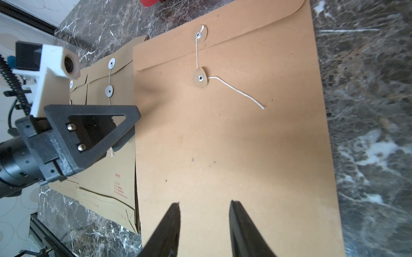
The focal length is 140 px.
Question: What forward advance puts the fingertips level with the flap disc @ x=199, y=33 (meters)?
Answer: 0.168 meters

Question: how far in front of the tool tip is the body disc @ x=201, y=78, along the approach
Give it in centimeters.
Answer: 13.7 centimeters

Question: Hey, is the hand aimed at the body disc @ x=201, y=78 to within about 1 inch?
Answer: no

